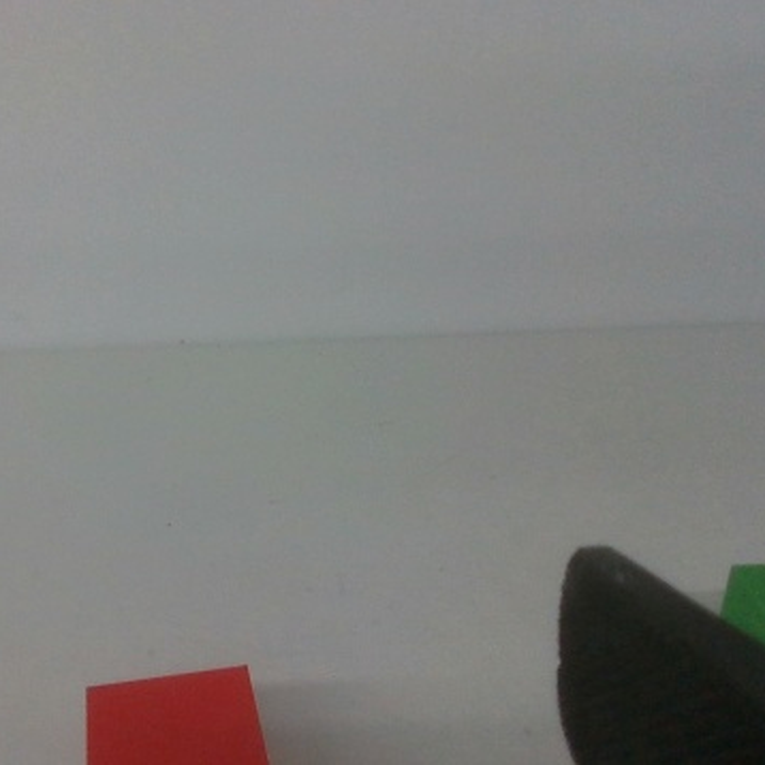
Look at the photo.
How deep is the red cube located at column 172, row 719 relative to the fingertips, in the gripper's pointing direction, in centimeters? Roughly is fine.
12 cm.

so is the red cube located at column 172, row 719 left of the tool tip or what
Yes.

